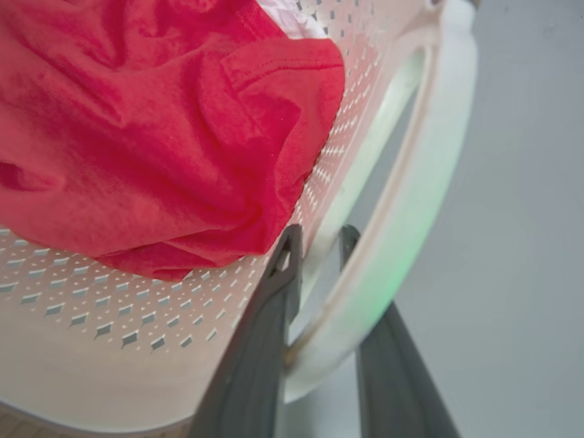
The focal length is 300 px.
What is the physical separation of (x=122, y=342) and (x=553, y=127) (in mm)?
398

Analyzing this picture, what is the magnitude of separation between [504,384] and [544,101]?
0.958ft

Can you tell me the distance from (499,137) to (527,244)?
11.6 centimetres

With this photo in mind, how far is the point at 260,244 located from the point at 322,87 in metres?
0.108

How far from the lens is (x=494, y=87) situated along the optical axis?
272 mm

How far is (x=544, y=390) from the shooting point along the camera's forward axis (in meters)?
0.303

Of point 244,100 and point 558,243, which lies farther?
point 558,243

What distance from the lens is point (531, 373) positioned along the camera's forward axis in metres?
0.303

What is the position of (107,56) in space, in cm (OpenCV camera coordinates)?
(-10.8, -9.5, 17.9)

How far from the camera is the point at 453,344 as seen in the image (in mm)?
302

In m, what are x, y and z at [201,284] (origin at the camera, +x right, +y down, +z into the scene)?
(-0.058, 0.042, 0.197)

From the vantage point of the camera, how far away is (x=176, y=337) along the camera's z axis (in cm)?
17.4

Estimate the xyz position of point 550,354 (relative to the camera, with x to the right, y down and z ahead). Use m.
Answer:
(0.287, 0.151, 0.305)

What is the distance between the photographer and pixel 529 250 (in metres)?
0.293

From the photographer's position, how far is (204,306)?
0.608 ft

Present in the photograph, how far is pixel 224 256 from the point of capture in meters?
0.192

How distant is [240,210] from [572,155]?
32.9 centimetres

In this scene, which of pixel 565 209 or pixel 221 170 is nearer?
pixel 221 170

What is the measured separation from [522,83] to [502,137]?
2.11 inches

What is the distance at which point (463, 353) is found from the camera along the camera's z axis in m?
0.301

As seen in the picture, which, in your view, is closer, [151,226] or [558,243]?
[151,226]
